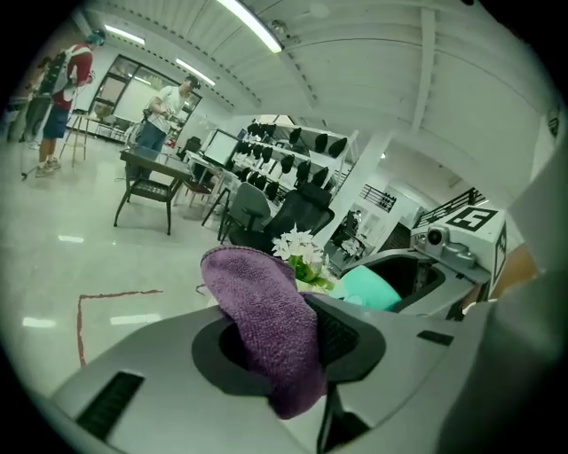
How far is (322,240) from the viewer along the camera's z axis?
1.872 m

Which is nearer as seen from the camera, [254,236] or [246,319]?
[246,319]

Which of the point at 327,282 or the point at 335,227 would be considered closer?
the point at 327,282

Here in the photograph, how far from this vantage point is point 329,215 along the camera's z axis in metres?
1.215

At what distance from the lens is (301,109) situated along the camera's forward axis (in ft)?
7.627

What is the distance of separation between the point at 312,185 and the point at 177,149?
4.851 metres

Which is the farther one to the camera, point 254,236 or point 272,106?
point 272,106

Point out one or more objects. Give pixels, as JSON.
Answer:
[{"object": "purple cloth", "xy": [264, 314]}]

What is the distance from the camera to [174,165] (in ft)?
3.060

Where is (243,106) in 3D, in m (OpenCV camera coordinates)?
(-1.384, -3.912, 3.305)

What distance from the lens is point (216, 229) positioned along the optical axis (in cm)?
181.1

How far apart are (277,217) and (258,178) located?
0.820 m

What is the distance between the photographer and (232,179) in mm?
2083

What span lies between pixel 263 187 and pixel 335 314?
1929mm

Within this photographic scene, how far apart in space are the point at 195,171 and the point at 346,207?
8.194ft

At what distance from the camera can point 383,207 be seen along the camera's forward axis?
629.0 cm

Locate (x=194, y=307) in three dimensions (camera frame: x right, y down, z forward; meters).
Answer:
(-0.629, 0.538, 0.735)

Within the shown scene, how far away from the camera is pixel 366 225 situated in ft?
21.642
